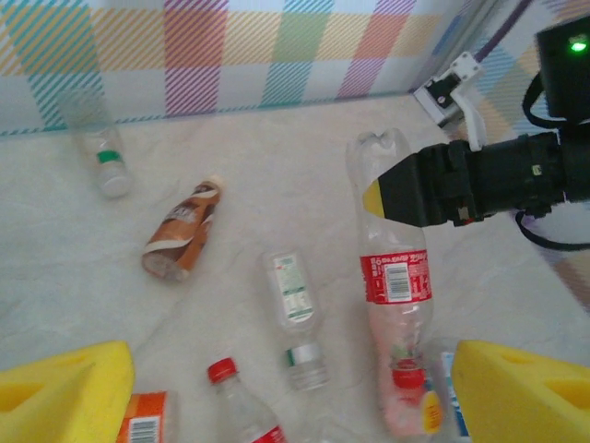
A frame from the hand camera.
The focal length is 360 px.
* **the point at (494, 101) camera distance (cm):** 74.3
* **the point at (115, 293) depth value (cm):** 42.4
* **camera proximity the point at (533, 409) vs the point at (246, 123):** point at (533, 409)
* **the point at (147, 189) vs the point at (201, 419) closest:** point at (201, 419)
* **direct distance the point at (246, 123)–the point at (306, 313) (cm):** 36.6
